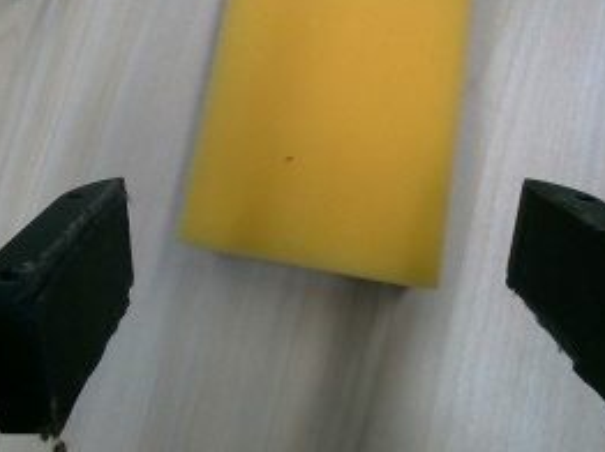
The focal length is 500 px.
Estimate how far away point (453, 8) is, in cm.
13.7
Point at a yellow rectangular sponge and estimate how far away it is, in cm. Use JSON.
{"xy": [322, 160], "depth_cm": 13.2}
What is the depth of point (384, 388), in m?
0.151
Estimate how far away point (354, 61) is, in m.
0.137
